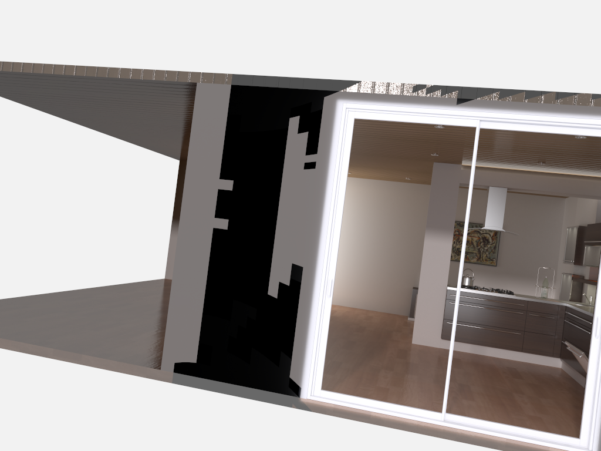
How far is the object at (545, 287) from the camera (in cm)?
760.0
